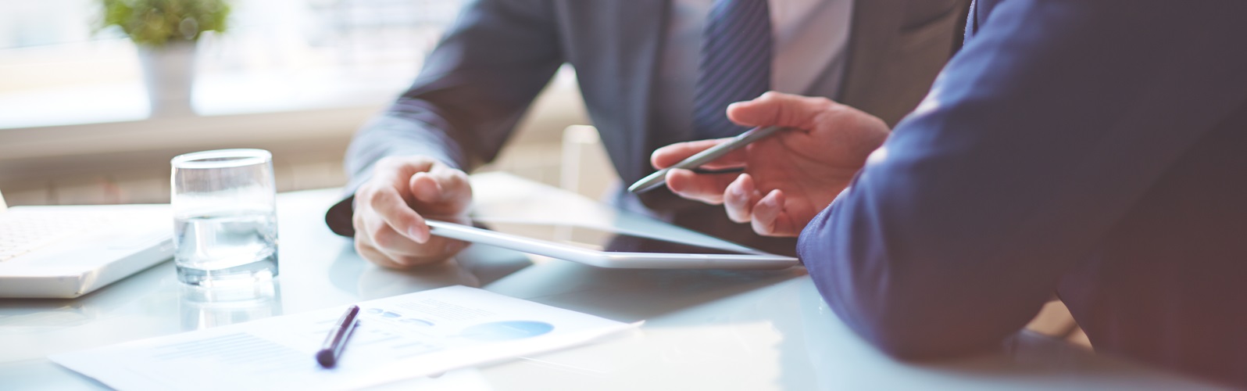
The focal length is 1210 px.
<question>How far off is the white flower pot from whoever took this picture?</question>
<answer>153 cm, roughly.</answer>
<question>How far off is the silver pen at pixel [702, 158] from whoever took this picture?</question>
<answer>82 cm, roughly.</answer>
<question>How far off is the glass of water at pixel [225, 217] from whoever took this picture?</question>
<answer>77 cm, roughly.</answer>
<question>How far off is the tablet computer from whoever took this picture?</question>
<answer>75 cm, roughly.</answer>
